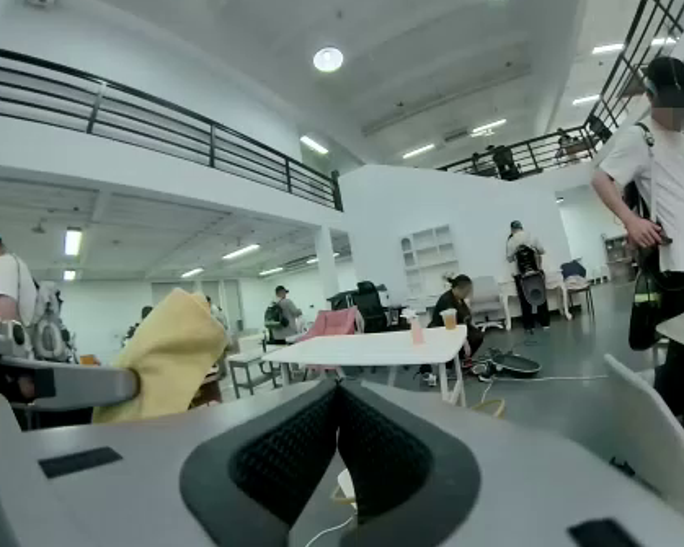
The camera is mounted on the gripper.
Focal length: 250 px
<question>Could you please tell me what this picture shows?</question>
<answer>It shows a wide-angle view from a gripper in a large white indoor space with tables, chairs and several people.</answer>
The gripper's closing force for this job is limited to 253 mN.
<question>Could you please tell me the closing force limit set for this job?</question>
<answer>The closing force limit is 253 mN.</answer>
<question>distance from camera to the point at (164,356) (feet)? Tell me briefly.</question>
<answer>Maybe 0.6 ft.</answer>
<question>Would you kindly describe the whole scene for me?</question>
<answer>A dark gripper is in the foreground of a bright, open room with white walls and a grey floor. Several people are standing around, and one is bent low near a white table with drinks on it. Black railings run along an upper level, and lights are mounted on the ceilings.</answer>
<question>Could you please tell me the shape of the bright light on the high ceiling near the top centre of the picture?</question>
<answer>It looks round.</answer>
